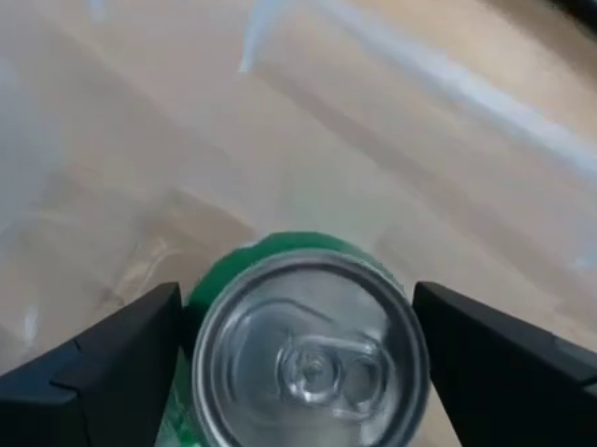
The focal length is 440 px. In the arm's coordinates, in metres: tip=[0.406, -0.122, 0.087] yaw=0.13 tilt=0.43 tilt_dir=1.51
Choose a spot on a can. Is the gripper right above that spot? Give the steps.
Can: pixel (309, 352)
Going straight down, the gripper lands at: (303, 301)
Offset right in the image ≈ -0.001 m
Offset up in the image ≈ -0.010 m
Image right, in the arm's axes = (cos(yaw), sin(yaw)) = (cos(0.13), sin(0.13)) = (0.992, 0.130)
Image up, in the arm's axes = (-sin(yaw), cos(yaw)) = (-0.130, 0.992)
Move = offset right × image right + offset up × image up = -0.001 × (0.992, 0.130) + (-0.010) × (-0.130, 0.992) = (0.000, -0.010) m
Target = tip + move = (0.406, -0.122) + (0.000, -0.010) = (0.406, -0.132) m
Length of the move = √(0.000² + (-0.010)²) = 0.010 m
Lined up (within 0.02 m)? 0.010 < 0.02, so yes
